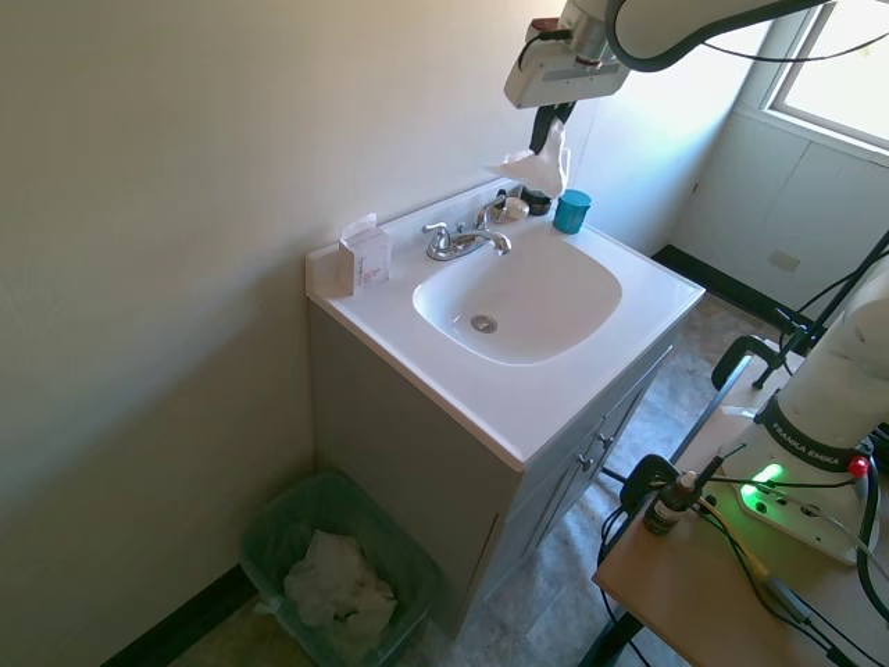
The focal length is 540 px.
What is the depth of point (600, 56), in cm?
68.8
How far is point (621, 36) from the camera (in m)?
0.562
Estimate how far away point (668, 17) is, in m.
0.531
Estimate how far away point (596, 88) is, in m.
0.774
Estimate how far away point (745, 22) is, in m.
0.511
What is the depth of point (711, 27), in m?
0.523
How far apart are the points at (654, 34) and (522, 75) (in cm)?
19.0
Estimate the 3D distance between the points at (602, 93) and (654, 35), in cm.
25.2
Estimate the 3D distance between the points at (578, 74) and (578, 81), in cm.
1.0
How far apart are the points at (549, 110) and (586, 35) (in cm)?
12.0
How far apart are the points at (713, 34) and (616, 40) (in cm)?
9.3
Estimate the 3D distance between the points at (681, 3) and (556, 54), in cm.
18.8
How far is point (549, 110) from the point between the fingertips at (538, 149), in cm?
8.3
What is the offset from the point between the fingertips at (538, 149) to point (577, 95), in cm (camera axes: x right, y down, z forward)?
4.0, -4.6, -8.8
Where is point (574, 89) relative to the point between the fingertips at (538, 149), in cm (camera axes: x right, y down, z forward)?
3.3, -4.9, -10.1
